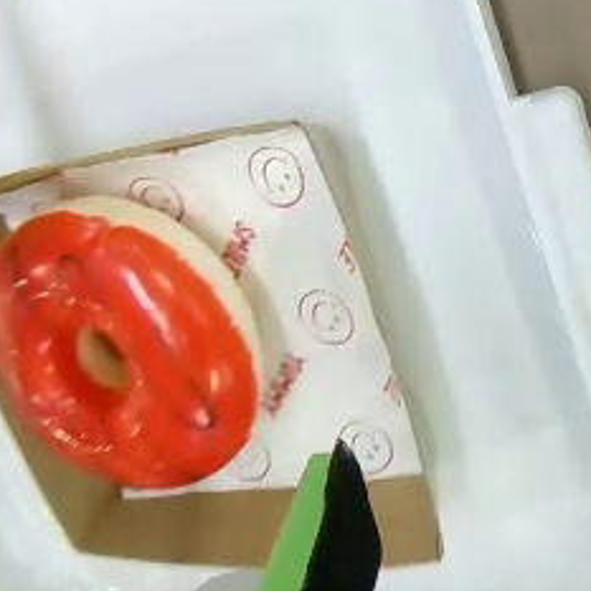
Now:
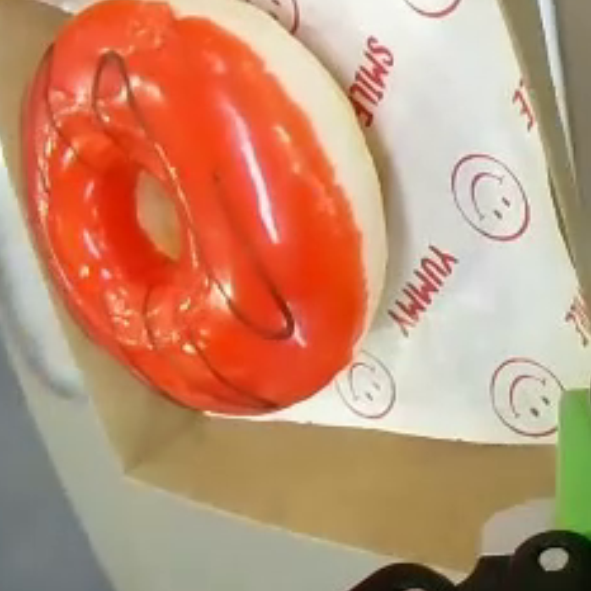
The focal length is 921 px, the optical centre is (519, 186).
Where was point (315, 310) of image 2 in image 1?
moved
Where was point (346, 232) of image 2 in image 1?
moved
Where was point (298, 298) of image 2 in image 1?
moved
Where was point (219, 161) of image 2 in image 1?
moved
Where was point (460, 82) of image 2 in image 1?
moved
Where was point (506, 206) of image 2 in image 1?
moved
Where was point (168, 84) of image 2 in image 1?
moved
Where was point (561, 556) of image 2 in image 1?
on the gripper
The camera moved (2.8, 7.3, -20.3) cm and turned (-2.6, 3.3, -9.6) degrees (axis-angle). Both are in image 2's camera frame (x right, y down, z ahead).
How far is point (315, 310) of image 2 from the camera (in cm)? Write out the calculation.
Same point in image 1: it moved, so can't triangulate
Estimated depth ≈ 16.3 cm
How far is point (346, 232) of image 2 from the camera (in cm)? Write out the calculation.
Same point in image 1: it moved, so can't triangulate
Estimated depth ≈ 16.1 cm
